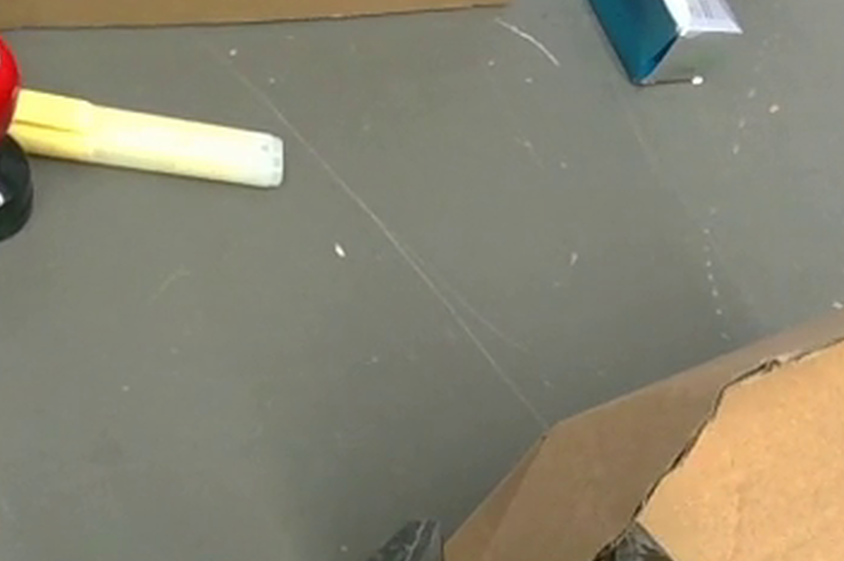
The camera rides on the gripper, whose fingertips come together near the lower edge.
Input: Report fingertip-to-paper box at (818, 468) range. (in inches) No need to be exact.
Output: 3 inches
